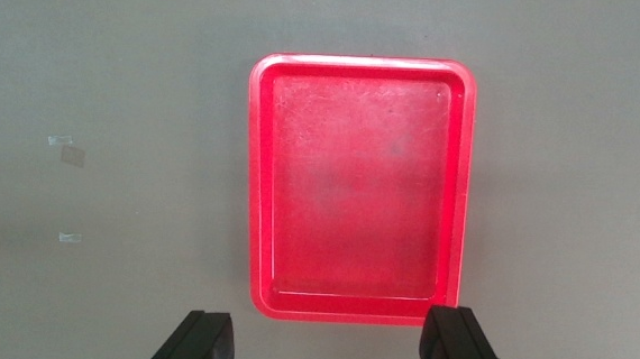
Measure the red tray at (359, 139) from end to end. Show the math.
Physical size ≈ 33.2 cm
Edge pixels: (353, 321), (363, 57)
Apparent size = √((363 - 353)² + (321 - 57)²) = 264 px
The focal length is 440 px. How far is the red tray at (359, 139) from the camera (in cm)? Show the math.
Depth = focal length · physical size / apparent size = 440 · 33.2 / 264 = 55.3 cm
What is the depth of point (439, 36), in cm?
52.0
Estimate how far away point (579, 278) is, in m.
0.572
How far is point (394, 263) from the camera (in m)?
0.573
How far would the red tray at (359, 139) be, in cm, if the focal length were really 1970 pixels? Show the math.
Depth = focal length · physical size / apparent size = 1970 · 33.2 / 264 = 247.7 cm
